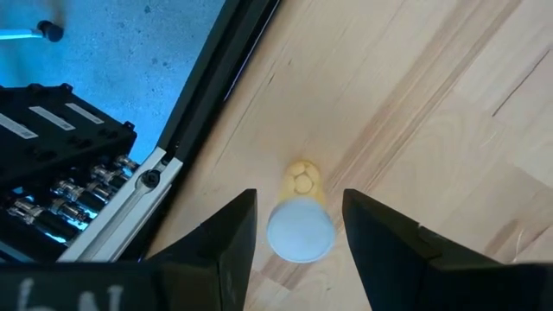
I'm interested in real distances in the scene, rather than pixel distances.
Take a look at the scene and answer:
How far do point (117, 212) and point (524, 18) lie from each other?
0.747ft

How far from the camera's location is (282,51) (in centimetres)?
15.0

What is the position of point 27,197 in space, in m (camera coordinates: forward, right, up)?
(0.222, -0.200, -0.034)

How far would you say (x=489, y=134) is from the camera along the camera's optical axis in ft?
0.48

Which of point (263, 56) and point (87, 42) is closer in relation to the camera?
point (263, 56)

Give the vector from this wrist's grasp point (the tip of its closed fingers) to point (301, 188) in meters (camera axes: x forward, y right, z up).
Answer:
(0.026, 0.001, 0.003)

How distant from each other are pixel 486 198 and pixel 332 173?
86 mm

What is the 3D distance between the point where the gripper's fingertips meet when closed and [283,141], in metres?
0.06

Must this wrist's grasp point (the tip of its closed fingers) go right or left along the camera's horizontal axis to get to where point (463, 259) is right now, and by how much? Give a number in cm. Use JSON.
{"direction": "right", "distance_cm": 2.8}

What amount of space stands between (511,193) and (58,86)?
0.44 m

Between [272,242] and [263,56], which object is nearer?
[272,242]

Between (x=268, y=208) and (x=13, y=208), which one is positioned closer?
(x=268, y=208)

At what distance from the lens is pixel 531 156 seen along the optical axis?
0.477 feet

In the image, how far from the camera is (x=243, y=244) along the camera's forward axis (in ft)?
0.25

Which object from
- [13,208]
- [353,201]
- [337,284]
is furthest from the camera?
[13,208]

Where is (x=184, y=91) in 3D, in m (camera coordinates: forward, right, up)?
(0.156, -0.051, 0.036)

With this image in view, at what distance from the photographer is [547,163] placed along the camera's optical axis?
14.5 centimetres

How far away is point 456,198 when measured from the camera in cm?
15.7

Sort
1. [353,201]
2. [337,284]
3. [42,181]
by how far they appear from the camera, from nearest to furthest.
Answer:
1. [353,201]
2. [337,284]
3. [42,181]

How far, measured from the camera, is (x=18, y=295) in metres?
0.04

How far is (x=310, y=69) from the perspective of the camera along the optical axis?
15.0cm

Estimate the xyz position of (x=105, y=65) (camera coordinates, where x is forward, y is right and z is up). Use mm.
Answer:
(1035, -635, 337)

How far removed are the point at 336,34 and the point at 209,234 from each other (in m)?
0.12

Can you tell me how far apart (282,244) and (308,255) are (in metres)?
0.01

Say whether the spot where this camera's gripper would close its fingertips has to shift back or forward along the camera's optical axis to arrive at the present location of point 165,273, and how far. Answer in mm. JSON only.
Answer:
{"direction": "back", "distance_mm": 74}

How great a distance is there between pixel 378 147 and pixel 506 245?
95mm

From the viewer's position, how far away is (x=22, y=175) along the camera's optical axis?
0.21 m
